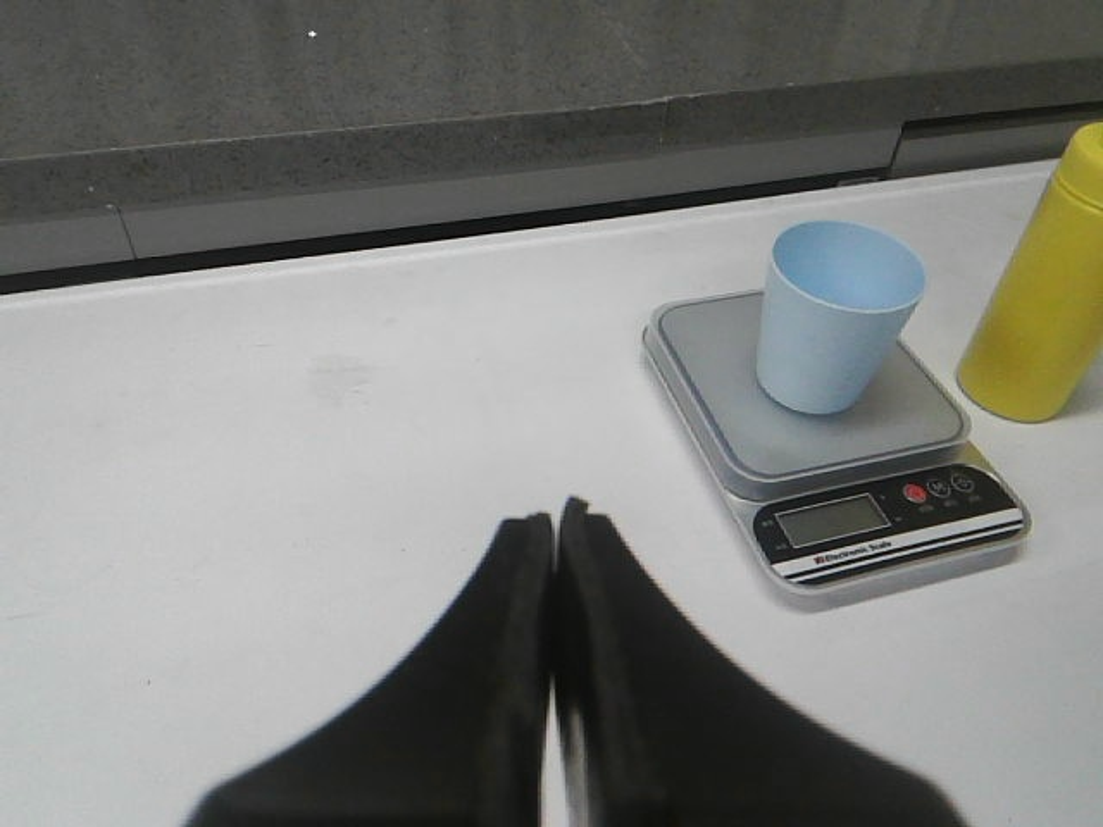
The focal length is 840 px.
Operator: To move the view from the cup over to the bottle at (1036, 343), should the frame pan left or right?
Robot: Right.
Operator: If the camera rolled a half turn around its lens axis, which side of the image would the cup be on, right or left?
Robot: Left.
